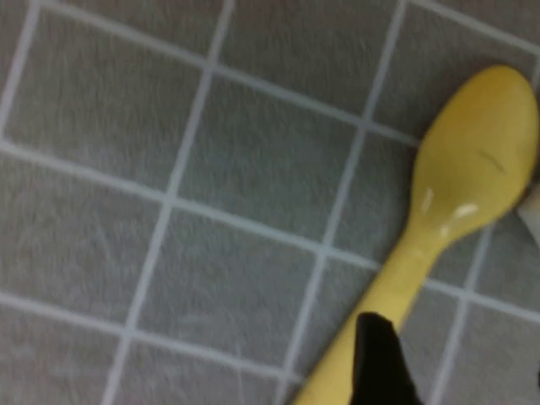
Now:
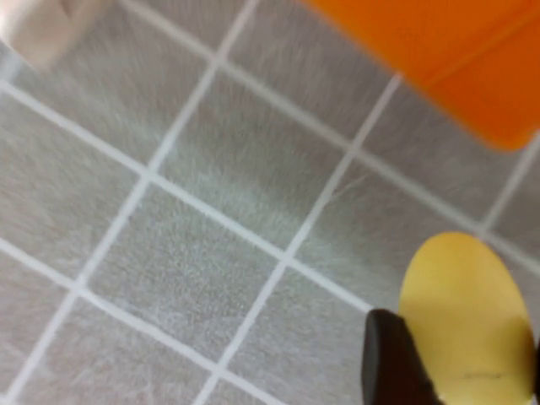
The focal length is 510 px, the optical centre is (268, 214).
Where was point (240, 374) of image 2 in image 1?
[193, 204]
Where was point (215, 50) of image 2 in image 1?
out of view
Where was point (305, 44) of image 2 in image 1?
out of view
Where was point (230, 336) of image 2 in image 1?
[174, 168]
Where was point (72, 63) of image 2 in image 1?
out of view
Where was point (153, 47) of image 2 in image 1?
out of view
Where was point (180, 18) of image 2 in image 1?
out of view
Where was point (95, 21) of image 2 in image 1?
out of view
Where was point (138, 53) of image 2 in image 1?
out of view
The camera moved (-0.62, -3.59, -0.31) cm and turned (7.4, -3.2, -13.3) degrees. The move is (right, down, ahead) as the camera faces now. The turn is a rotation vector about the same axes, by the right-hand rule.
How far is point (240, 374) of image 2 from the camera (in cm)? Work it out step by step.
Same point in image 1: (193, 204)
Lens distortion: small
Without the rotation = (193, 204) rotated by (-7.4, 3.2, 13.3) degrees = (218, 256)
Shift in y = 256 - 374 = -118 px
Pixels from centre = 256 - 214 = 42 px
Depth = (focal length · move down - pixels from centre · move ahead) / shift = (510 · (-3.59) - 42 · (-0.31)) / (-118) = (-1830.9 - (-13.02)) / (-118) = -1817.88 / (-118) = 15.4 cm
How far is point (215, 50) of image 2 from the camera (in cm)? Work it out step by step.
Same point in image 1: out of view, so can't triangulate
Depth ≈ 15.2 cm
